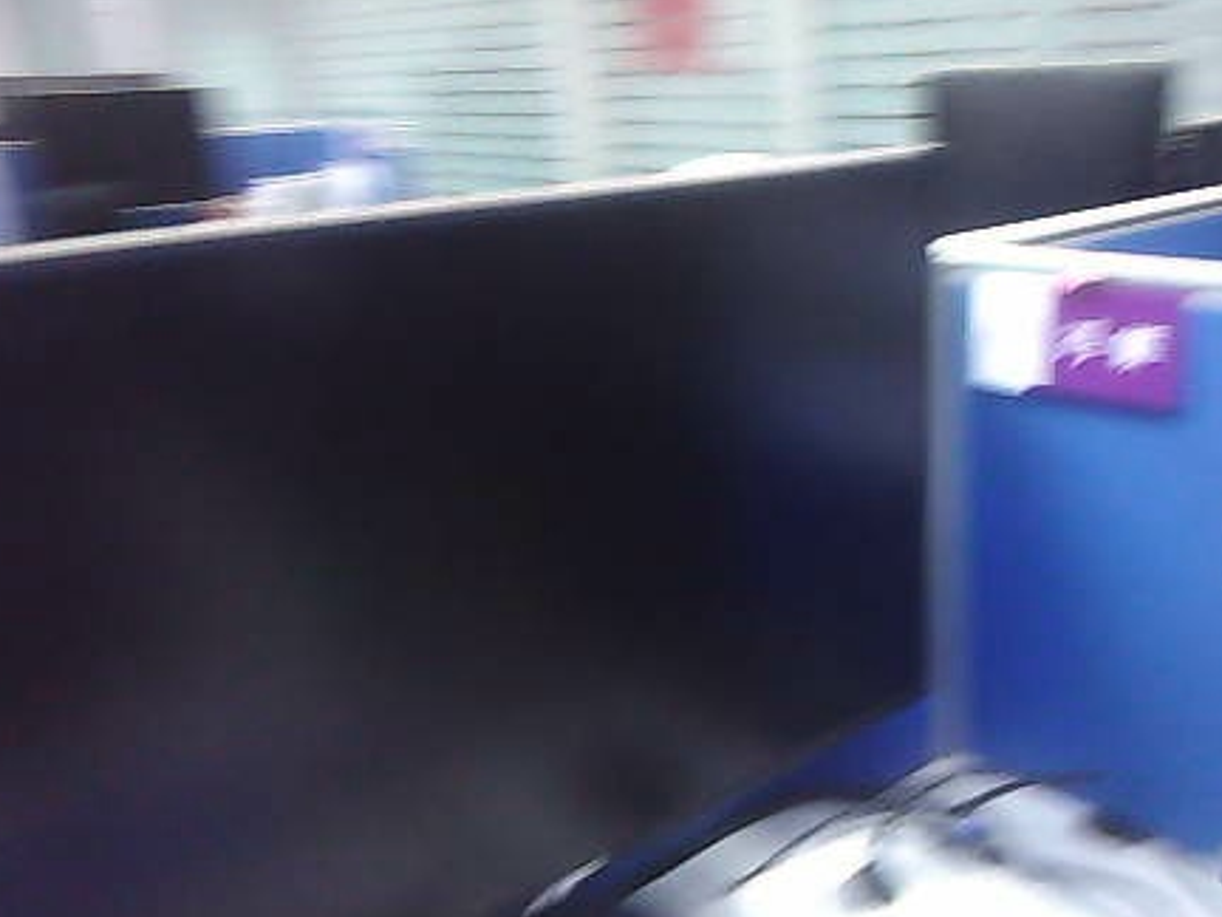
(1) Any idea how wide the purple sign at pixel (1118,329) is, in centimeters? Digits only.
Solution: 9.2
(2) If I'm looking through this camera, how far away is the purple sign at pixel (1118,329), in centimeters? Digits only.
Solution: 87.8
